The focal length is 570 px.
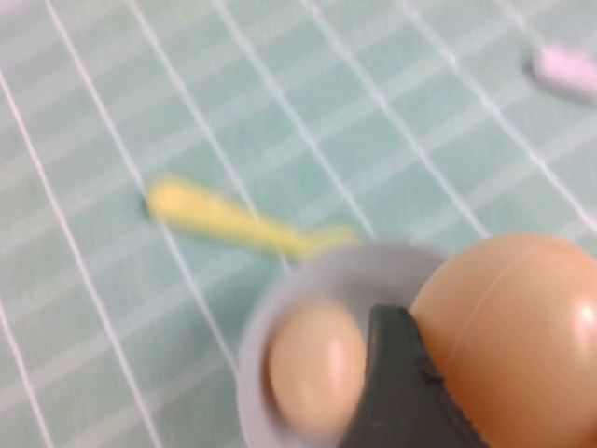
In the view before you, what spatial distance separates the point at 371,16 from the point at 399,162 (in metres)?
0.118

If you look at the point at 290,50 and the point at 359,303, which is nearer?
the point at 359,303

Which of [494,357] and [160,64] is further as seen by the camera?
[160,64]

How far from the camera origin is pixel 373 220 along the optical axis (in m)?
0.321

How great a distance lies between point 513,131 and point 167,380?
9.46 inches

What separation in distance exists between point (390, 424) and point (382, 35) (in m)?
0.348

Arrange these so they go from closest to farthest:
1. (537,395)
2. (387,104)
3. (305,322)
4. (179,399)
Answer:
1. (537,395)
2. (305,322)
3. (179,399)
4. (387,104)

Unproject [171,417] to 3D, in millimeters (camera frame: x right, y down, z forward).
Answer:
(-66, 96, 291)

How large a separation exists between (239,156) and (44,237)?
0.127 metres

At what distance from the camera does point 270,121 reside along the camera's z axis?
360 mm

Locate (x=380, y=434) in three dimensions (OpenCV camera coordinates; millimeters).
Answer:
(9, 24, 66)

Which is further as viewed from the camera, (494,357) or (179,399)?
(179,399)

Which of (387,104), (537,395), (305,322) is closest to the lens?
(537,395)

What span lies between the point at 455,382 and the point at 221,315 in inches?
8.56

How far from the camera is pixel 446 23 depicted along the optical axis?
376 mm

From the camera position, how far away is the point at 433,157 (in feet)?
1.095

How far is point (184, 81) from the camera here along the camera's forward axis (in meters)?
0.384

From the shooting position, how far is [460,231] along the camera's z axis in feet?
1.022

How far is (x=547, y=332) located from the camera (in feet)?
0.330

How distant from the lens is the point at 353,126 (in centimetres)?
35.0

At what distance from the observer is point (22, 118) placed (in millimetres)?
388

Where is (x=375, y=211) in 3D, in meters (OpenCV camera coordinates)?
(0.043, -0.010, 0.324)

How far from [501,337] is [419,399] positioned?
0.033m
